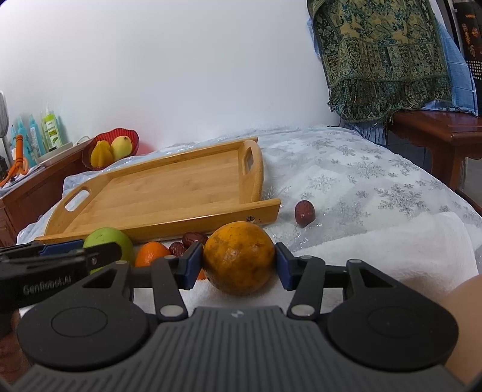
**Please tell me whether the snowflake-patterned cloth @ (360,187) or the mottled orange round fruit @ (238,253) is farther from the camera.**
the snowflake-patterned cloth

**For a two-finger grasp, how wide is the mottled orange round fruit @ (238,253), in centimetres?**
4.1 centimetres

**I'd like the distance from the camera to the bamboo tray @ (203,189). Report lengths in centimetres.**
31.3 centimetres

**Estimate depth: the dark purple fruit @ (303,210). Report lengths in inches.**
8.6 inches

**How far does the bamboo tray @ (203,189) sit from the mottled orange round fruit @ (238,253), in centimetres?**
20.5 centimetres

